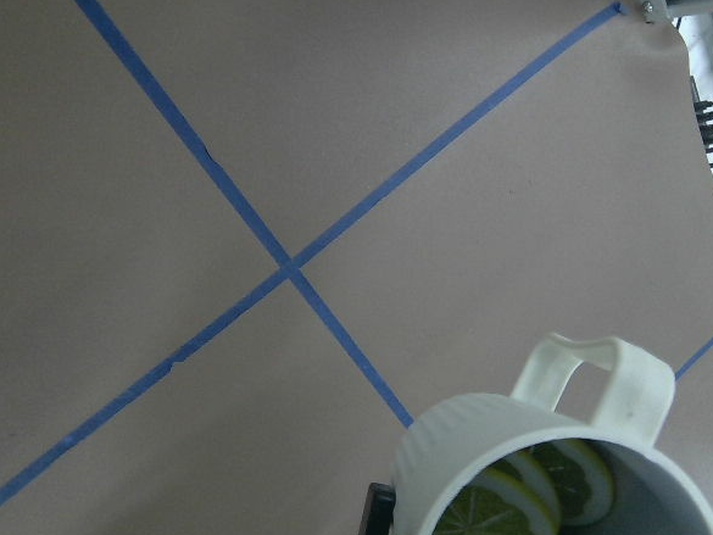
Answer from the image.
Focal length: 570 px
Q: what is distance of the spot at <461, 461> to the camera
A: approx. 0.197 m
Q: does the spot at <372, 92> sit further than 0.16 m away from the lens
Return a boolean.
A: true
Q: Please report the distance between the lens and the spot at <6, 479>.
A: approx. 0.368 m
Q: So how far away from us is the spot at <696, 72> in this picture?
A: approx. 0.667 m
Q: depth from camera for the spot at <100, 350>
A: approx. 0.372 m
Q: Tell me how far it is between the spot at <6, 479> and the spot at <100, 350>.
A: approx. 0.102 m
